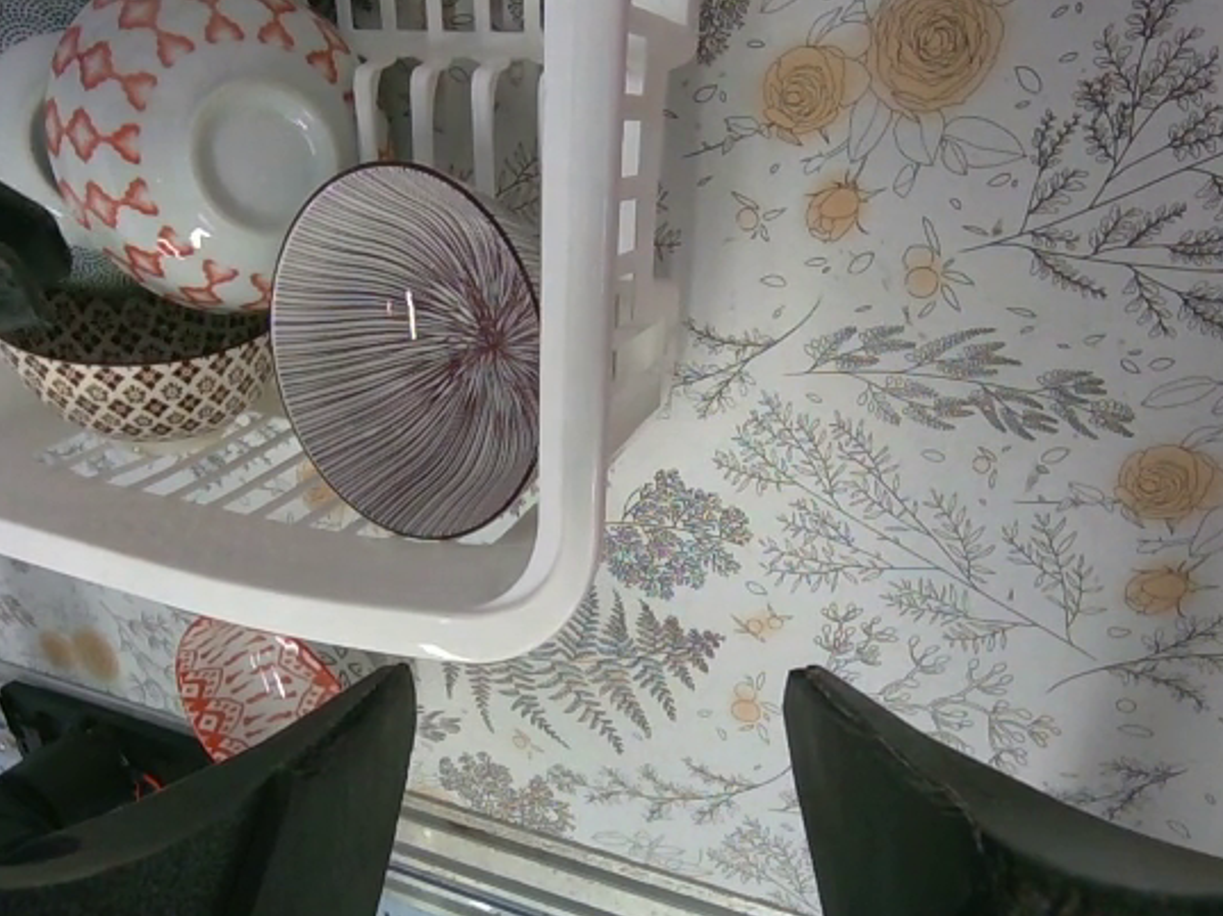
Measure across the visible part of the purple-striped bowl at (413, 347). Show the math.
Actual span ~ 11.4 cm
Edges: (405, 162), (405, 534)
Span in the image = 534 - 162 = 372 px
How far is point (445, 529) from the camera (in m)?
0.285
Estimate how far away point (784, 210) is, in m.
0.311
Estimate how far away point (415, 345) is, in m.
0.321
